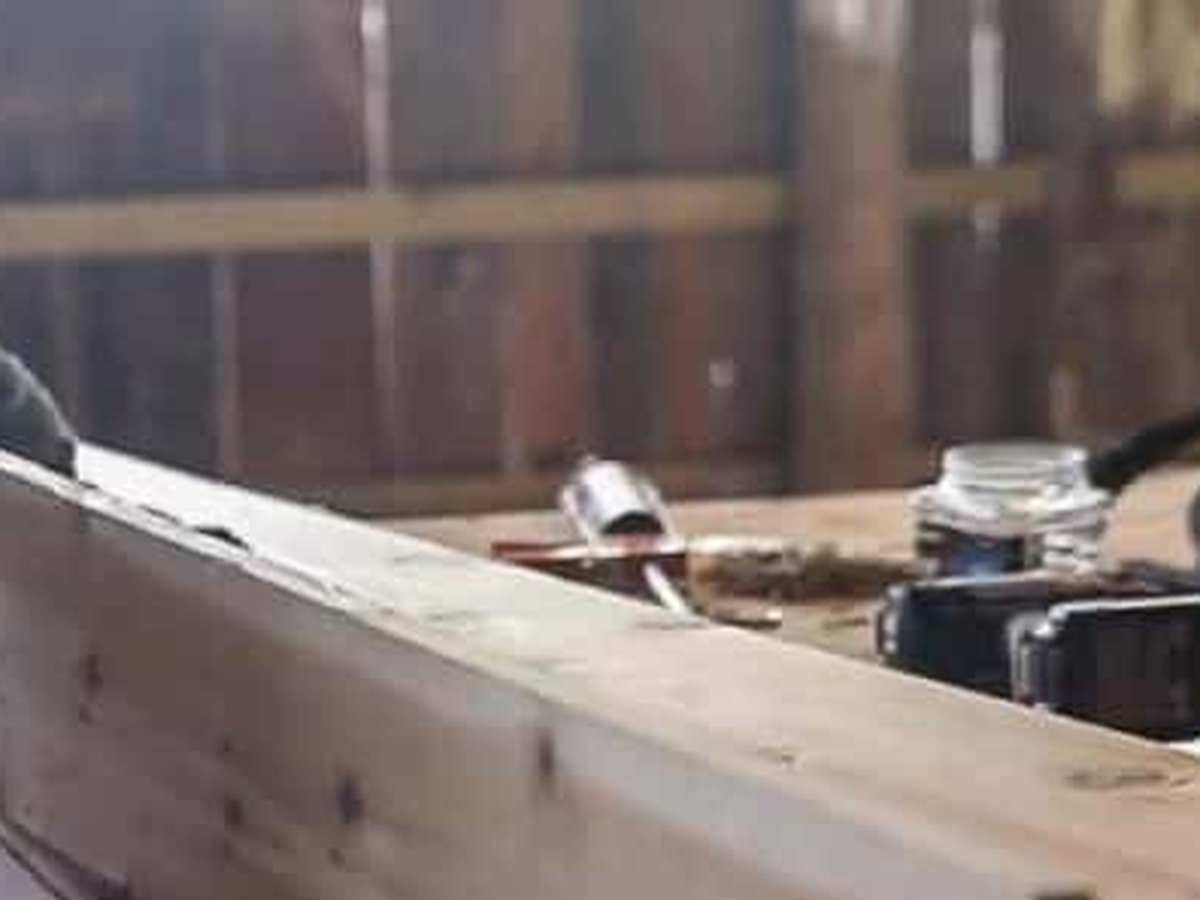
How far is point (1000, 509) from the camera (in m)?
2.637
